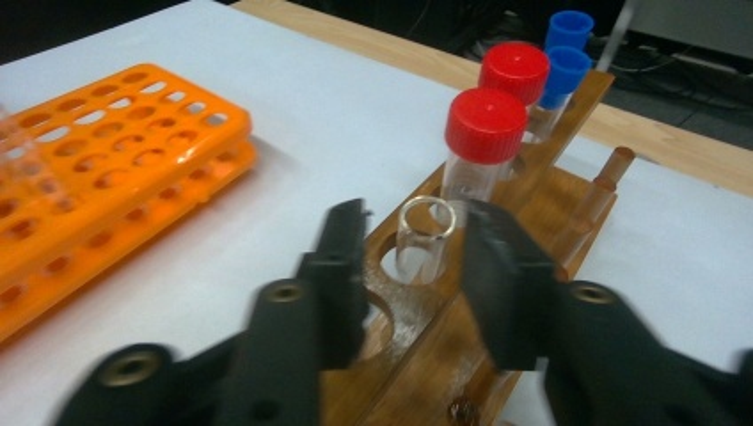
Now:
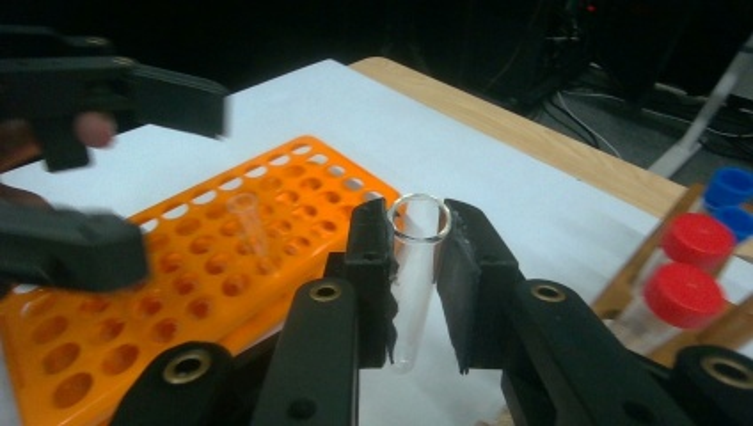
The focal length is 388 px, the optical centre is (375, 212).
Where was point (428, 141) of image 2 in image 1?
[307, 69]
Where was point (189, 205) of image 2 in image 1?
out of view
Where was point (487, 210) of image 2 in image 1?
[366, 130]
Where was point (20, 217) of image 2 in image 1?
moved
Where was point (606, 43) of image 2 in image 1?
out of view
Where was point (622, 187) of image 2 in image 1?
hidden
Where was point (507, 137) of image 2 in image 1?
[396, 62]
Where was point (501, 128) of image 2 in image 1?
[391, 54]
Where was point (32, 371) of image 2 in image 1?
out of view
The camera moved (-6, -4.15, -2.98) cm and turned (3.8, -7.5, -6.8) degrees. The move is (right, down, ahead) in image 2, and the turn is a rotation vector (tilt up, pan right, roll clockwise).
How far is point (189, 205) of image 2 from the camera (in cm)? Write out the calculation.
Same point in image 1: out of view, so can't triangulate
Depth by eye ≈ 28.4 cm
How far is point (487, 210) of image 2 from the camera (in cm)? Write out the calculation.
Same point in image 1: (366, 130)
Lens distortion: small
With the camera's turn undone = (366, 130) rotated by (-3.8, 7.5, 6.8) degrees = (425, 159)
Parallax in x = 425 − 487 = -62 px
Pixels from centre = 425 − 375 = 50 px
Depth = (focal length × move right − pixels from centre × move ahead) / parallax = (388 × (-6) − 50 × (-2.98)) / (-62) = (-2328 − (-149)) / (-62) = -2179 / (-62) = 35.1 cm
